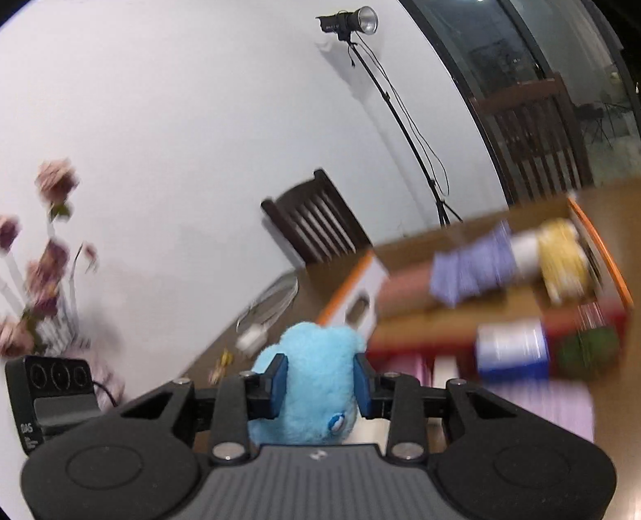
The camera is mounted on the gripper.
<question>I'd like the distance from the camera to the point at (254, 156). A rough figure will do. Don't use digits.</question>
<answer>one thousand thirty-four millimetres</answer>
<question>Depth to the point at (577, 263), please. A rough figure will do. Don't use digits.</question>
<answer>two hundred twenty-four millimetres</answer>
<question>From the camera's point of view, is the point at (174, 82) or the red box at (502, 317) farther away?</question>
<answer>the point at (174, 82)</answer>
<question>Measured from the camera, is the point at (293, 43) farther than the point at (369, 93)?</question>
<answer>no</answer>
<question>Tell me how far it is between the red box at (502, 317) and the point at (411, 479). A rough figure will do. Don't use digits.</question>
<answer>three hundred eight millimetres</answer>
<question>Nearer to camera: the point at (411, 479), or the point at (248, 270)?</question>
<answer>the point at (411, 479)</answer>
<question>How far would I have to move to get from the point at (174, 82) to the point at (577, 263) in a straight line? A rough figure will do. Don't use digits.</question>
<answer>one thousand one hundred fifty-seven millimetres</answer>
